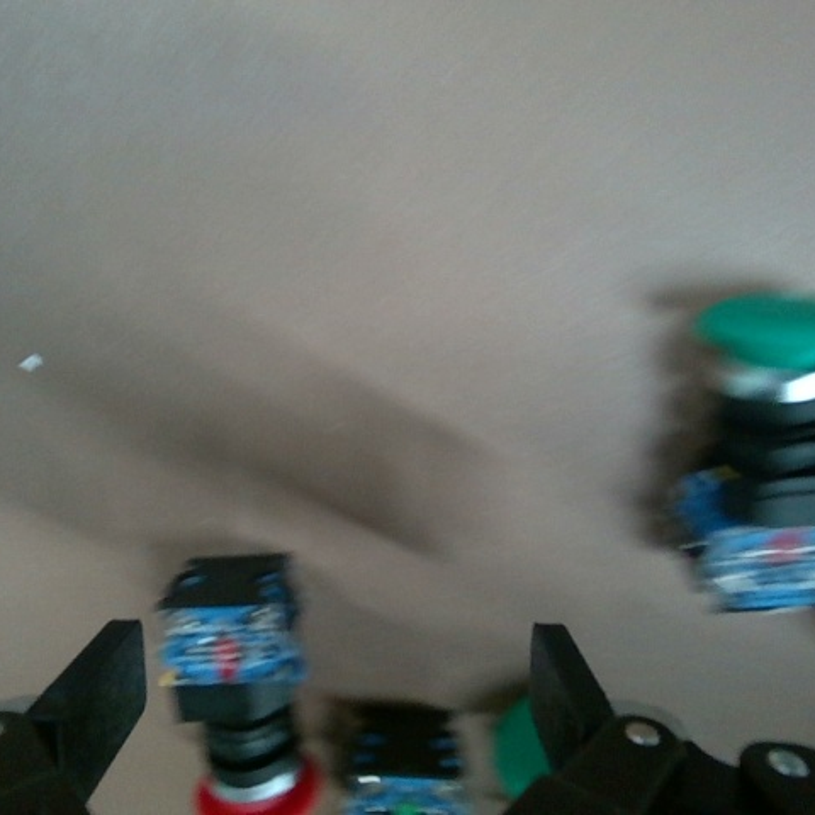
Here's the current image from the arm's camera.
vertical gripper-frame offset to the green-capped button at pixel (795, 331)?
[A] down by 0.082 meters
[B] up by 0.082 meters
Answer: [B] up by 0.082 meters
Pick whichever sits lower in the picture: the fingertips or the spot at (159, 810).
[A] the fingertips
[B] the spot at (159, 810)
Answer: [B] the spot at (159, 810)
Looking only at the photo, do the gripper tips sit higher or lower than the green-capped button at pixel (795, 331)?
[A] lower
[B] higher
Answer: [A] lower
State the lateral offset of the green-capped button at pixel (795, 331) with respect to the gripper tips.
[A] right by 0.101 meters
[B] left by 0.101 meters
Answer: [A] right by 0.101 meters
